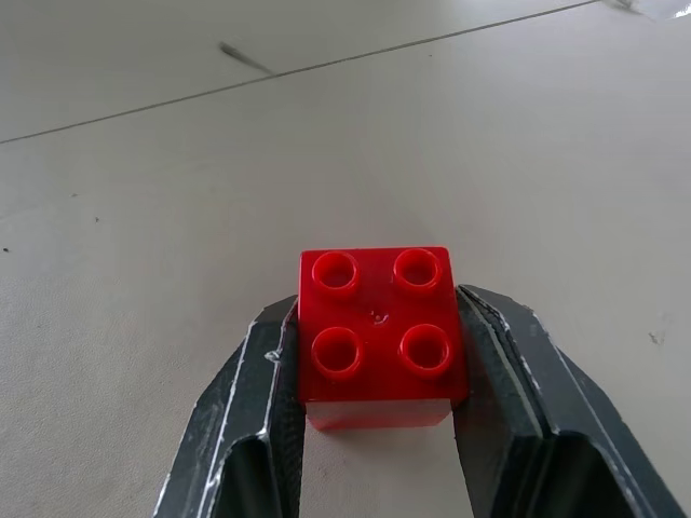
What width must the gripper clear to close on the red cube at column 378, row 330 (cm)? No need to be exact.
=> 3 cm
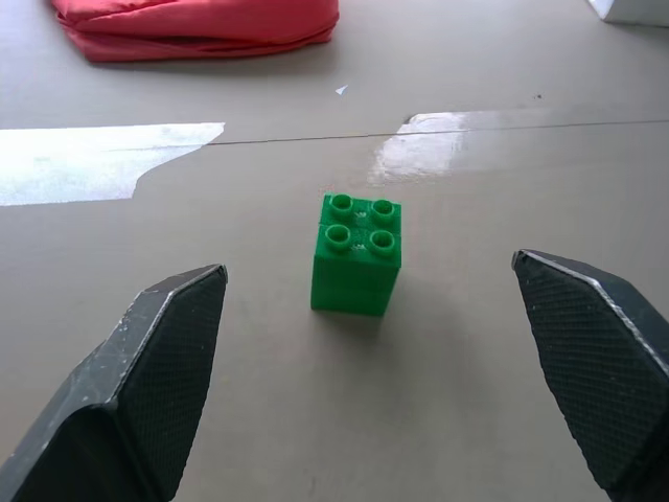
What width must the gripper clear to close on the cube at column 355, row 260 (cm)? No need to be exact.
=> 3 cm
